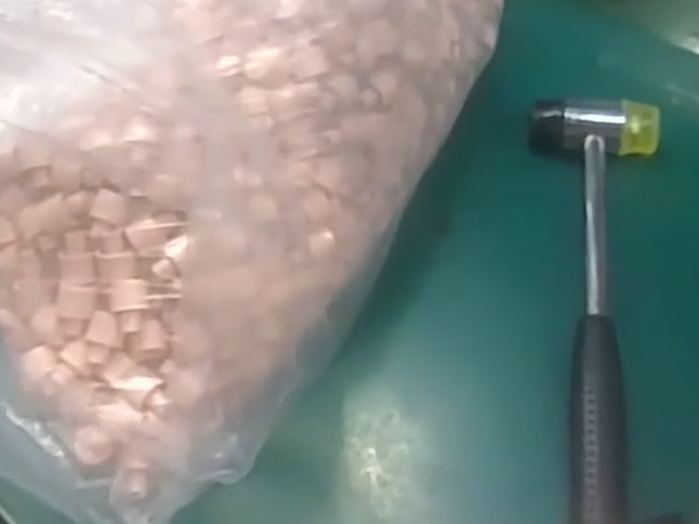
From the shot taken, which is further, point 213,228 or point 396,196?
point 396,196

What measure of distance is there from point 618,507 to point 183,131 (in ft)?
0.758

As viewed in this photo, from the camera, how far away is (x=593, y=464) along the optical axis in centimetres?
35.2

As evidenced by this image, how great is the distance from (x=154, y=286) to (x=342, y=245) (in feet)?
0.279

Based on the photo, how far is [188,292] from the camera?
36.0cm

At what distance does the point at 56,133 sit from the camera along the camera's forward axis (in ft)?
1.172

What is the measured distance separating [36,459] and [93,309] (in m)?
0.063

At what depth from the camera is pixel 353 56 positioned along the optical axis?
1.188 feet

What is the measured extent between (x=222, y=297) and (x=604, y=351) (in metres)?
0.169

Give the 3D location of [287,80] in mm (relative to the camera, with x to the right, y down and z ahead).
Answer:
(-27, -78, 356)

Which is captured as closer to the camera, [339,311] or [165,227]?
[165,227]

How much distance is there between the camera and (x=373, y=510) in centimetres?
36.7

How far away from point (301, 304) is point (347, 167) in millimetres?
64

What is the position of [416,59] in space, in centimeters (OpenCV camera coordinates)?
(3.2, -9.9, 39.8)

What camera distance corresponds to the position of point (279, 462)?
38.0 centimetres

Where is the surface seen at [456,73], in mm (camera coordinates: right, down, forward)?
(57, -101, 436)

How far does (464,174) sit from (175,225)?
0.615 ft

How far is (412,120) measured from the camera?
15.70 inches

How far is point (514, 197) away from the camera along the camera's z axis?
0.453 m

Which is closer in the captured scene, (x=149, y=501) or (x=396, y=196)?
(x=149, y=501)

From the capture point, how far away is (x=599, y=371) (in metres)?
0.377
